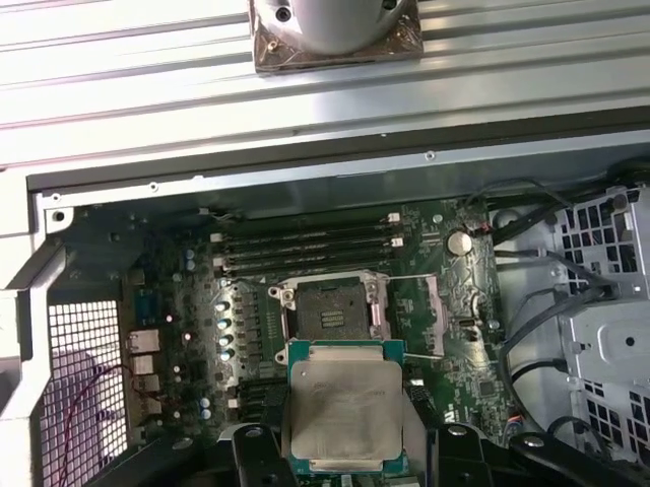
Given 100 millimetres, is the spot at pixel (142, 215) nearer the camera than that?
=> No
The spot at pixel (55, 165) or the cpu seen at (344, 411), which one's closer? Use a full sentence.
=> Between the spot at pixel (55, 165) and the cpu seen at (344, 411), the nearer to the camera turns out to be the cpu seen at (344, 411).
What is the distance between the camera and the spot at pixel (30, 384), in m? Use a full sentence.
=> The z-distance from the camera to the spot at pixel (30, 384) is 0.205 metres.
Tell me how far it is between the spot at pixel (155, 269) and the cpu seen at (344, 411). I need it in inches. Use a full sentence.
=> Measured in 3D, the distance from the spot at pixel (155, 269) to the cpu seen at (344, 411) is 9.8 inches.
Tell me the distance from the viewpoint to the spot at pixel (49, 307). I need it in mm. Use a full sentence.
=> The spot at pixel (49, 307) lies at roughly 235 millimetres from the camera.
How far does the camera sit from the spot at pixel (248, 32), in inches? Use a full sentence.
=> Looking through the camera, the spot at pixel (248, 32) is about 15.3 inches away.
